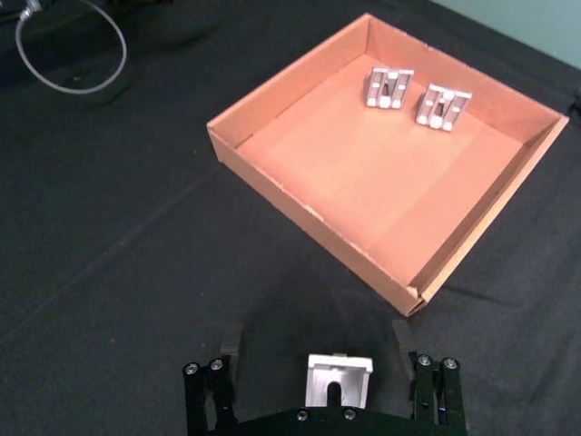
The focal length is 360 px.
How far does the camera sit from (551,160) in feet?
1.016

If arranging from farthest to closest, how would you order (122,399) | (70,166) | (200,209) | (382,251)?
(70,166) → (200,209) → (382,251) → (122,399)

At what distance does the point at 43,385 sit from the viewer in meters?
0.227

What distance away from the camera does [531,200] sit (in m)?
0.290

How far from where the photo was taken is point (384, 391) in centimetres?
22.5

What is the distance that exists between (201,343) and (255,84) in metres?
0.250

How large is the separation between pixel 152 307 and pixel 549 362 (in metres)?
0.270

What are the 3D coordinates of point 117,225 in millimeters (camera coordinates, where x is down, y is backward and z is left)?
(6, -281, 136)

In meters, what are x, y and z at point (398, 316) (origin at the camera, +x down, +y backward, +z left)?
(0.068, -0.247, -0.075)

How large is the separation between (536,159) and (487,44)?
0.192 metres

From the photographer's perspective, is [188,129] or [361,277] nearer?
[361,277]

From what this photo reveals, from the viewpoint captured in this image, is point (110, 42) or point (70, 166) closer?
point (70, 166)

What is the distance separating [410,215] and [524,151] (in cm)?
12.6

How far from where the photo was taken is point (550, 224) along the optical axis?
28.0 centimetres

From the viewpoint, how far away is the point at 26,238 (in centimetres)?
27.7

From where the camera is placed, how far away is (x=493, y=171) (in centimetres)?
30.2

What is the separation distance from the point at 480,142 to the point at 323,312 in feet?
0.691

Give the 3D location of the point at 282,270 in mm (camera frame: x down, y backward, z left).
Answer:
(38, -263, 5)

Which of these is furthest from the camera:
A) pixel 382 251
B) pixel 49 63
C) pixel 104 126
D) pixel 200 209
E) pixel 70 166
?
pixel 49 63

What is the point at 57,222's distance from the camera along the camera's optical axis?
0.928ft

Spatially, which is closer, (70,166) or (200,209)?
(200,209)

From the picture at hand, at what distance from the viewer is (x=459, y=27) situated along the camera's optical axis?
395 millimetres

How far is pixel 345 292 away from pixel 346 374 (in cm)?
5.7
